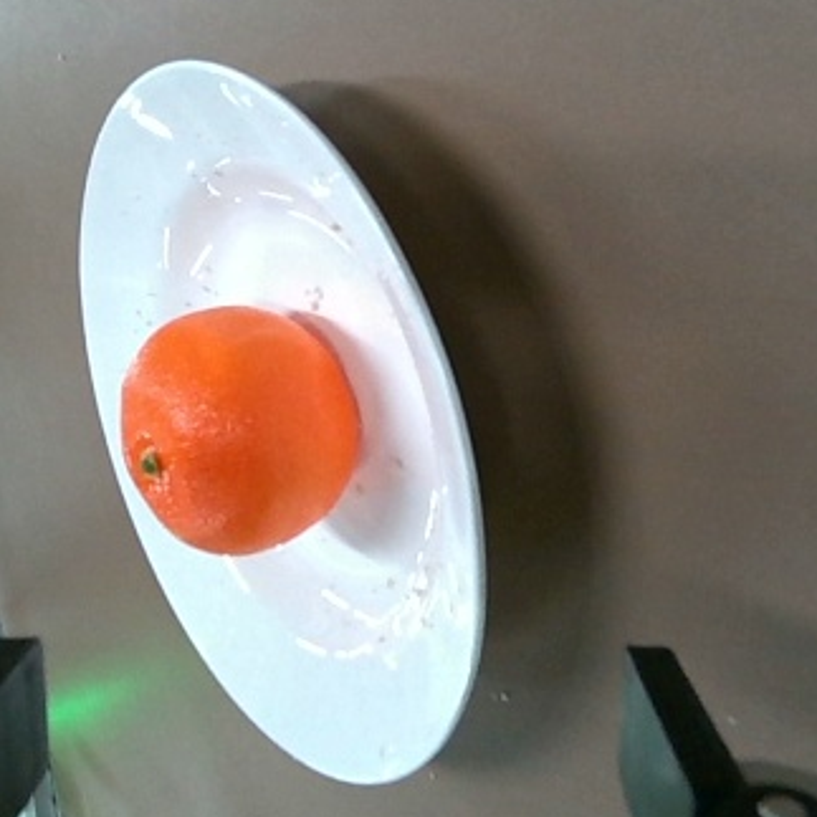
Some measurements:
Prompt: right or left: the orange near (239, 413) position relative to gripper in the photo?
Response: left

Prompt: the move from the orange near (239, 413) to the plate near (340, 636) in camera left/right, up/down, forward/back? I need it in centimeters. Count right and down and forward as positive.
Response: [2.4, 7.8, 5.1]

